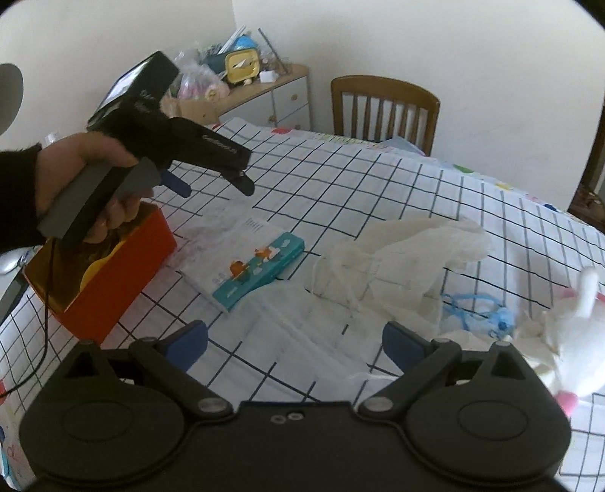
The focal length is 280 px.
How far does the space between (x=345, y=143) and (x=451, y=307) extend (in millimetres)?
378

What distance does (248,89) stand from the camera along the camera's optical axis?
33.00 inches

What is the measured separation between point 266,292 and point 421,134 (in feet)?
3.06

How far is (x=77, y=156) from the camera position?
0.16 meters

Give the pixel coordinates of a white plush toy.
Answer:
[574, 337]

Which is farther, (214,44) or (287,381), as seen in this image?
(214,44)

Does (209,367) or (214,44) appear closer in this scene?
(209,367)

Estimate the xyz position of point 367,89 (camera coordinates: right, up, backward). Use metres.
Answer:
(0.265, 0.638, -0.898)

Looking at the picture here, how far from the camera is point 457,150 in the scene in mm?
962

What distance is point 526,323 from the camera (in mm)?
213

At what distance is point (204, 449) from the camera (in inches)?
1.66

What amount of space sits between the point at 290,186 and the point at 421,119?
2.479 ft

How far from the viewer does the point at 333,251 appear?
0.907 feet

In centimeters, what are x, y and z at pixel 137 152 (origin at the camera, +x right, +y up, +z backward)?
(-14.0, 9.3, -20.6)

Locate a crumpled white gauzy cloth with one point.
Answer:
[401,257]

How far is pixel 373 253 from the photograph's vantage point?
0.28 metres

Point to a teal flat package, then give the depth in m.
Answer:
(261, 272), 0.276 m

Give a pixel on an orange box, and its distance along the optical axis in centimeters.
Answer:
(113, 280), 25.8 centimeters

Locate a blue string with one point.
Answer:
[476,307]

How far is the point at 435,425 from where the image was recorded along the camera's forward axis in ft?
0.15

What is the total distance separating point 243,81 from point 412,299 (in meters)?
1.02

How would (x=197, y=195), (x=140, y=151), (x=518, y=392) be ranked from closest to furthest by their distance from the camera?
(x=518, y=392) → (x=140, y=151) → (x=197, y=195)
